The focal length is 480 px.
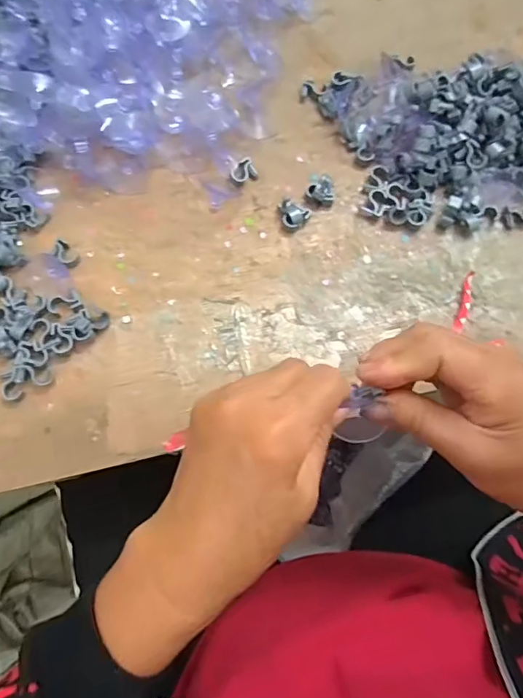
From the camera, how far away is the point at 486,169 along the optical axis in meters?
0.42

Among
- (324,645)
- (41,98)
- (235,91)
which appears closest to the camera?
(324,645)

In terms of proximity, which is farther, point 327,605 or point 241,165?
point 241,165

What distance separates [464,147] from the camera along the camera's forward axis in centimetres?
41.9

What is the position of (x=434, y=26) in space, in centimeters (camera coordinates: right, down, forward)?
(17.9, -33.5, 48.9)

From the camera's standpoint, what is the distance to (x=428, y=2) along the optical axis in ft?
1.63

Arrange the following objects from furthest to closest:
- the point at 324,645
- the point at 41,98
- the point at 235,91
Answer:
the point at 235,91, the point at 41,98, the point at 324,645

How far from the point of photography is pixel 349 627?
34.8 centimetres

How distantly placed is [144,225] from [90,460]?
0.20 metres

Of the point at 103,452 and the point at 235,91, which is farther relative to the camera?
the point at 235,91

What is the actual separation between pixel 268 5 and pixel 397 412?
43.7 cm

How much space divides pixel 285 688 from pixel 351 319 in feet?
0.81

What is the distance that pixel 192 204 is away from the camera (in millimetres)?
411

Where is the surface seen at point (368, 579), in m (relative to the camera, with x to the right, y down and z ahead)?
(0.082, 0.178, 0.395)

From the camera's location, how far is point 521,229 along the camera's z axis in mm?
421

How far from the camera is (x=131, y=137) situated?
0.40 m

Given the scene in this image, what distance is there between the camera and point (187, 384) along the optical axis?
1.188 ft

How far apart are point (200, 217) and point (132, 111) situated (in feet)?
0.34

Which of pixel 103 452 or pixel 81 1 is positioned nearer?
pixel 103 452

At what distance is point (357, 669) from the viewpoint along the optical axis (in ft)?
1.05

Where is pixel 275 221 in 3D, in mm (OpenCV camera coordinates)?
(12, -110, 410)

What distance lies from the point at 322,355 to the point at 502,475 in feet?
0.51

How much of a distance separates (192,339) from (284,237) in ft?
0.39
